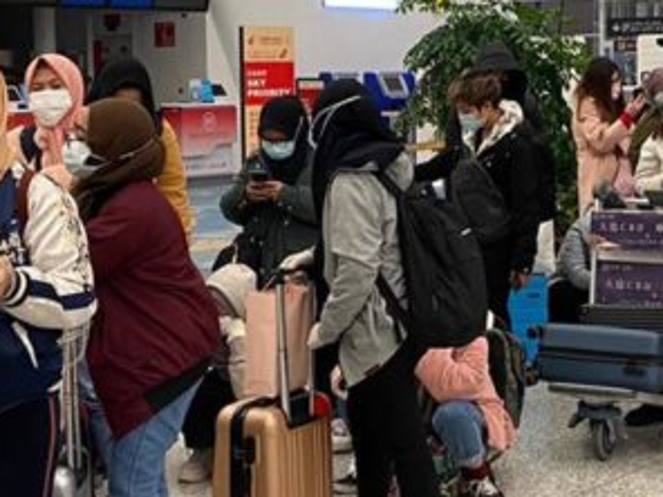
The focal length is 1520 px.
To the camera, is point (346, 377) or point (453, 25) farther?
point (453, 25)

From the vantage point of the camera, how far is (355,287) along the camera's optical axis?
13.2 ft

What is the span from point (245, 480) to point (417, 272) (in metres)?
0.80

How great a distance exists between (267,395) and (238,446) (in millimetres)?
163

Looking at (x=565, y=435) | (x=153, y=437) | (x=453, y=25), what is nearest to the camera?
(x=153, y=437)

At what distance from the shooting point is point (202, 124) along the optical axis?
11.9m

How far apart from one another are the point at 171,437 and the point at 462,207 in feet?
8.21

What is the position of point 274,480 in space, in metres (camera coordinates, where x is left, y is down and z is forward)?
(0.16, 0.65, 4.30)

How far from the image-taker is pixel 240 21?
501 inches

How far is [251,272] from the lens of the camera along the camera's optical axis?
4.75 metres

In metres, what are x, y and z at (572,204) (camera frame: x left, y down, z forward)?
(-1.40, -0.25, 8.71)

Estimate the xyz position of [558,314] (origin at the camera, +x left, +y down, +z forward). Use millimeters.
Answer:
(-1059, 307, 7001)

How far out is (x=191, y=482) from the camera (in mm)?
5720

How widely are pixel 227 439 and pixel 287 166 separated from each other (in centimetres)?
91

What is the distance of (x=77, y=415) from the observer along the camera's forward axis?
12.2 feet

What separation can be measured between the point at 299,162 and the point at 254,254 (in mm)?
676

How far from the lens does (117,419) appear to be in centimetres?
366

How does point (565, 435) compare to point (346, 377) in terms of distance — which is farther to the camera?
point (565, 435)

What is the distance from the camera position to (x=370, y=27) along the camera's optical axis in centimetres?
1394

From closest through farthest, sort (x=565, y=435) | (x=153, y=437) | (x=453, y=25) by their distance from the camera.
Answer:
(x=153, y=437) → (x=565, y=435) → (x=453, y=25)

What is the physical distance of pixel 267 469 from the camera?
4277 millimetres

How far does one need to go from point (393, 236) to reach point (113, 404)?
0.91 meters

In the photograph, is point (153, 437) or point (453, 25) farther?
point (453, 25)
